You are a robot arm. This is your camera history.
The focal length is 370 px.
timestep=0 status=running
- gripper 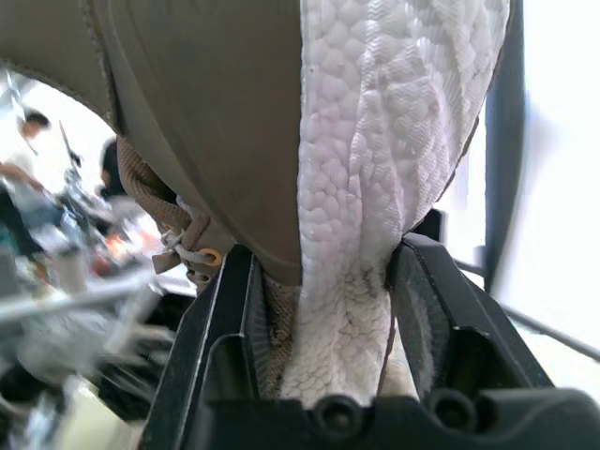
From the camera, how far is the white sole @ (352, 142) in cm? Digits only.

6.8

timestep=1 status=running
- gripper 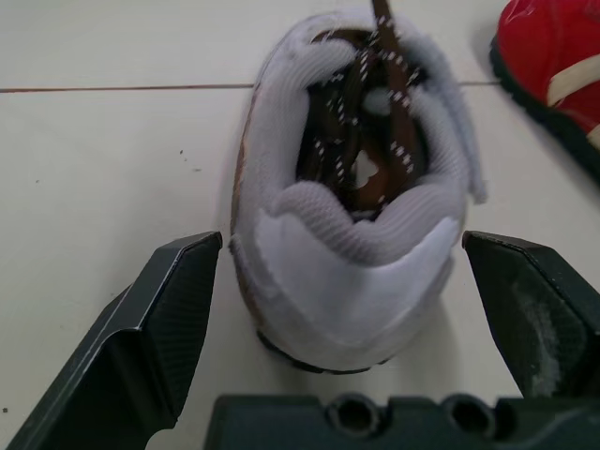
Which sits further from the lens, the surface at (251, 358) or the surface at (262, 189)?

surface at (251, 358)

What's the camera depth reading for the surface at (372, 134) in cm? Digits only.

9.3

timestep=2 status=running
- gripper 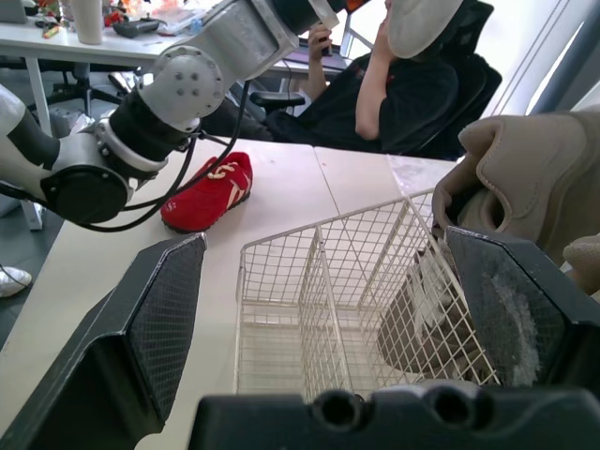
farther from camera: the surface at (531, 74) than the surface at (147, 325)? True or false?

true

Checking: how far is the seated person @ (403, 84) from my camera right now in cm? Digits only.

96.4

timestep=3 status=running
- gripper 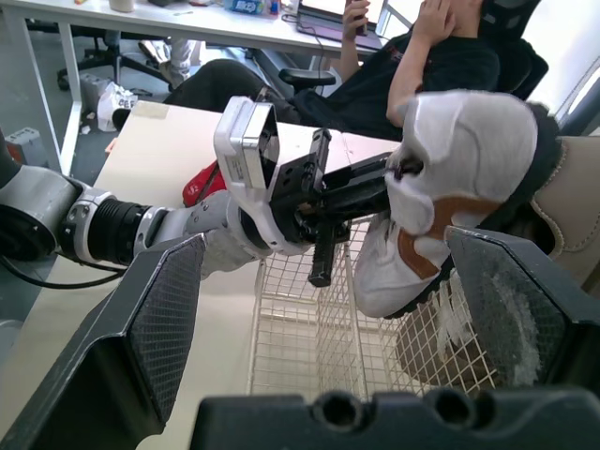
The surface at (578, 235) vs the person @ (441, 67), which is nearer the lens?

surface at (578, 235)

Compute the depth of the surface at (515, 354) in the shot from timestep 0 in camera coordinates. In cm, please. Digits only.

6.3

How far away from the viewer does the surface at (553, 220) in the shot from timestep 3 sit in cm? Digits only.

15.4

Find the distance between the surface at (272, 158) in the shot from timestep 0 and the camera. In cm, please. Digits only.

7.0

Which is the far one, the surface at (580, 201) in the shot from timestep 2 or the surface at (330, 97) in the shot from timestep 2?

surface at (330, 97) in the shot from timestep 2

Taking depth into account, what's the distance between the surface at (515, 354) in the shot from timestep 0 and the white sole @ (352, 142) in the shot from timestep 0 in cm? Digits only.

4.7

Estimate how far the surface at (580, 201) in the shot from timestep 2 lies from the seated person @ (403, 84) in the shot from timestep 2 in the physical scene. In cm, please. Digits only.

88.0

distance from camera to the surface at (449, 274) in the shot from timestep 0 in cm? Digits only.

7.3

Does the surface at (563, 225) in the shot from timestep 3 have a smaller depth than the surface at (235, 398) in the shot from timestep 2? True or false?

false

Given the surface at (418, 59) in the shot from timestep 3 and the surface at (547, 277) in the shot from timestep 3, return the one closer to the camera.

surface at (547, 277) in the shot from timestep 3

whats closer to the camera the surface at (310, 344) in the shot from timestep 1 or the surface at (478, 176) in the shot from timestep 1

surface at (310, 344) in the shot from timestep 1

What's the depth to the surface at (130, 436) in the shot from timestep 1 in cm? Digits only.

6.2

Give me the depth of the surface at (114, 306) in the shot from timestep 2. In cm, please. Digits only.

6.4

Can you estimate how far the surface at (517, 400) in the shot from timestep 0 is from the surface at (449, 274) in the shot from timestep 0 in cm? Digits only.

2.5

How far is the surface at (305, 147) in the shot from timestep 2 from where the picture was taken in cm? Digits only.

74.6

